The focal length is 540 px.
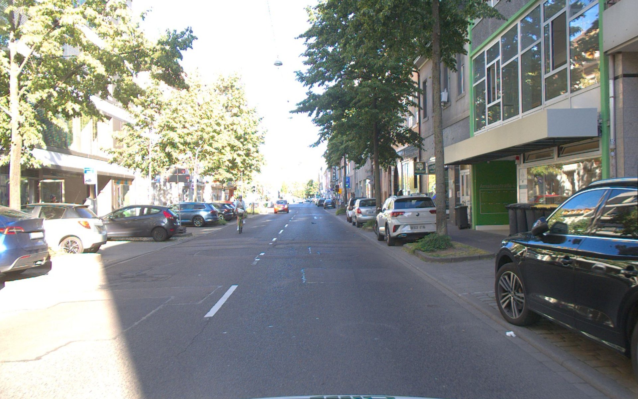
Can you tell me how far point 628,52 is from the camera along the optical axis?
11523mm

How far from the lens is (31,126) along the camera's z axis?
13.4m

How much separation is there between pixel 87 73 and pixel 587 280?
48.3 ft

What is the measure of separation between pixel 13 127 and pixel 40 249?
163 inches

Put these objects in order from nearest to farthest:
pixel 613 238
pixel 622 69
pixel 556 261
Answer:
pixel 613 238 < pixel 556 261 < pixel 622 69

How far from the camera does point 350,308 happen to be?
7.39 meters

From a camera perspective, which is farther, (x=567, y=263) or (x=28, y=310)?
(x=28, y=310)

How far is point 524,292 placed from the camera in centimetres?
640

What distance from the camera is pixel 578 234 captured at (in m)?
5.18

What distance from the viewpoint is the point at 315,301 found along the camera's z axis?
8.01 metres

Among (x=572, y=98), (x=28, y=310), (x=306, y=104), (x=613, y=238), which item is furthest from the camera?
(x=306, y=104)

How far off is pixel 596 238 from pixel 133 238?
2113 centimetres

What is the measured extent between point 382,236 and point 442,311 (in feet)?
40.8

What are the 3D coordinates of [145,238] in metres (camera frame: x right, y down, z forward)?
(-7.70, 1.72, 23.11)

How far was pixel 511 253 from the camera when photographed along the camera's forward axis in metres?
6.81

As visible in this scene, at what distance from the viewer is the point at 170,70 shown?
1552 cm

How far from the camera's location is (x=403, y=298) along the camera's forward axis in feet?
26.9

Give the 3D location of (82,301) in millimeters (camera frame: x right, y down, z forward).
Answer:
(-3889, 1603, 8629)

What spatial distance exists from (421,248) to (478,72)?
10.6 meters

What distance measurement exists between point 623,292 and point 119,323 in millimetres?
5613

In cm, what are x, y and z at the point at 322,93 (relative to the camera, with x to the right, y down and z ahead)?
(-9, -461, 2533)

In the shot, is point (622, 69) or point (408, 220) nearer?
point (622, 69)

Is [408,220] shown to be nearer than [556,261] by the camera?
No
